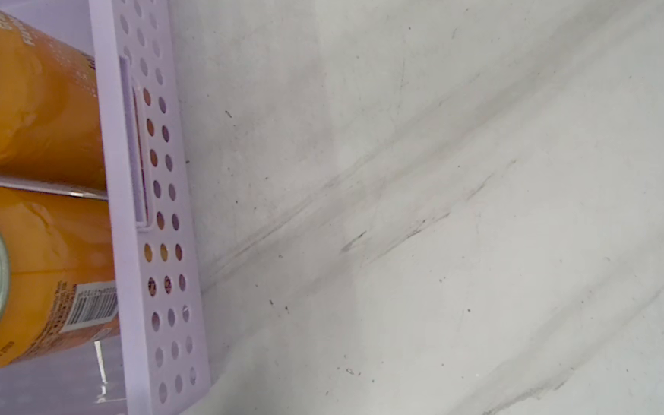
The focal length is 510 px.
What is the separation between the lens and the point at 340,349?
27.6 cm

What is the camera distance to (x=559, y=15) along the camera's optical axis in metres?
0.259

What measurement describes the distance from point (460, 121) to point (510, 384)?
0.130 meters

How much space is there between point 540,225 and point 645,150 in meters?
0.064

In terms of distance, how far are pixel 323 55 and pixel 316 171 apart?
6.1 cm

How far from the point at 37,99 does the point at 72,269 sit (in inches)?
2.55

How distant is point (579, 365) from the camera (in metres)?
0.247

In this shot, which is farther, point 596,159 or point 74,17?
point 74,17

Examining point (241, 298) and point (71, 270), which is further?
point (241, 298)

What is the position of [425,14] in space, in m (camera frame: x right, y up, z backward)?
(0.052, 0.100, -0.276)

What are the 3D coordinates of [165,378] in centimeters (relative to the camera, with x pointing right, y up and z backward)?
(-7.2, -7.0, -23.8)

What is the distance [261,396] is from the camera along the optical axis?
0.935 feet

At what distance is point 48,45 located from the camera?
0.751 ft

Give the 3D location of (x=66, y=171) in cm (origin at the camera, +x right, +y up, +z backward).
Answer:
(-11.9, 1.6, -24.6)

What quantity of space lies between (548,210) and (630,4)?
0.363 ft

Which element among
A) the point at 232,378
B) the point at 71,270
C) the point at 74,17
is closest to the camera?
the point at 71,270

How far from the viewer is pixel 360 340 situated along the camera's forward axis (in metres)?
0.274

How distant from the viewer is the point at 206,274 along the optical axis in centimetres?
29.7

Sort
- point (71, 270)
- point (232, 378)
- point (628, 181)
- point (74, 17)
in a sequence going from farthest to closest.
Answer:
point (74, 17), point (232, 378), point (628, 181), point (71, 270)

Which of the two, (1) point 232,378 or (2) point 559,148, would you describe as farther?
(1) point 232,378

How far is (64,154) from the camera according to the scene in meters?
0.237

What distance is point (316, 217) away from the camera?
0.283m

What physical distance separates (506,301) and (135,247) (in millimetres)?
176
